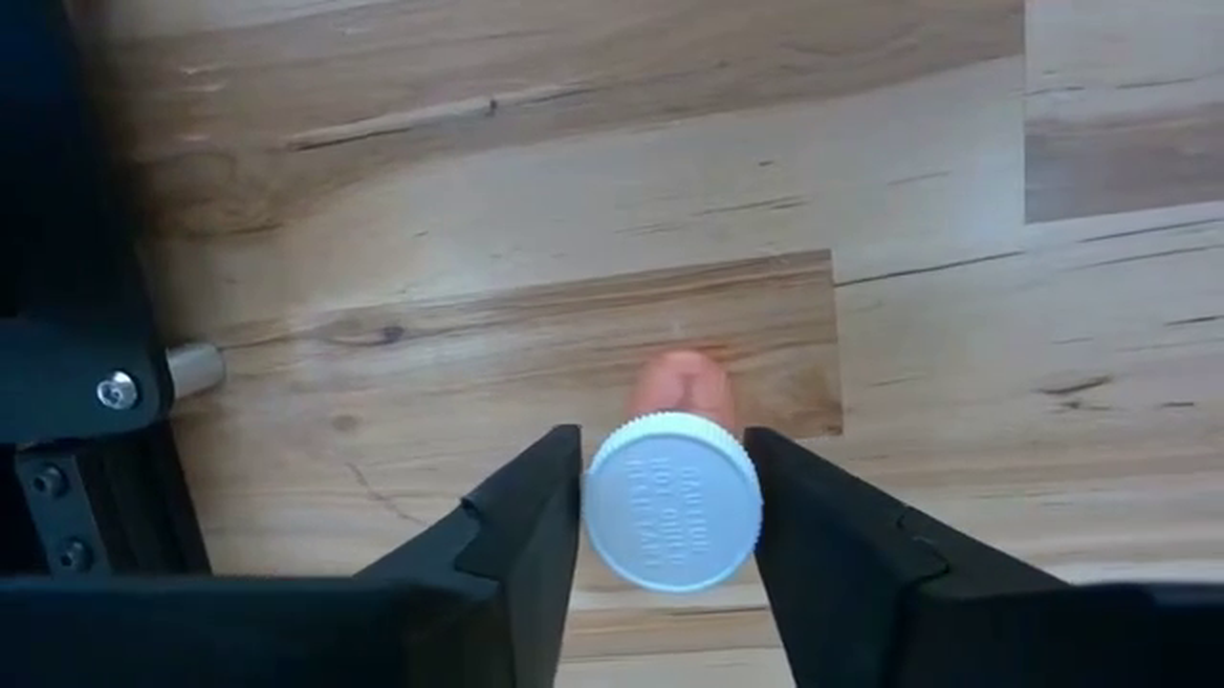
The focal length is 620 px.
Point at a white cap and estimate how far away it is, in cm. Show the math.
Pixel: (674, 488)
Endpoints: (671, 411), (671, 591)
Apparent size = 591 − 411 = 180 px
True size ≈ 2.6 cm
Depth = focal length × true size ÷ apparent size = 620 × 2.6 ÷ 180 = 9.0 cm
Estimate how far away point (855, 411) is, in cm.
14.4
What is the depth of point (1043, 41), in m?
0.12
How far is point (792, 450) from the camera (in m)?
0.09
